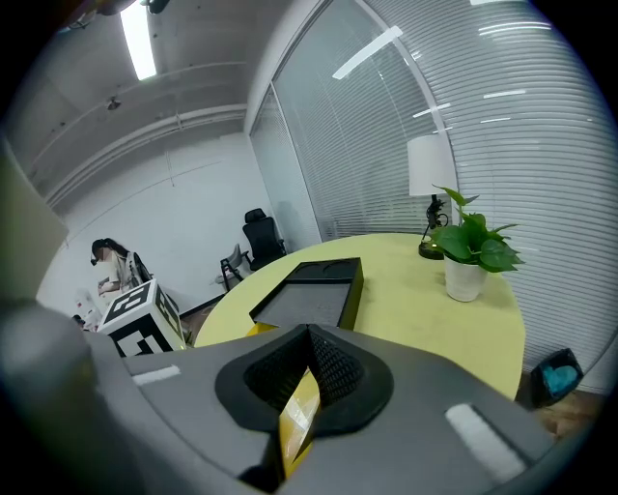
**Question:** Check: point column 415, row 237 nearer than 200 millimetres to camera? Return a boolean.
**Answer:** False

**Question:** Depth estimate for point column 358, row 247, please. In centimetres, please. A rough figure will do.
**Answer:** Approximately 68 centimetres

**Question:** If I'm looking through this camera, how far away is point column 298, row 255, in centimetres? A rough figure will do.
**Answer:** Approximately 82 centimetres

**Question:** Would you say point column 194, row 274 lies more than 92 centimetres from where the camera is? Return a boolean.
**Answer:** True

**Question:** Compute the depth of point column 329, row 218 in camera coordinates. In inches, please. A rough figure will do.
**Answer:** Approximately 48 inches

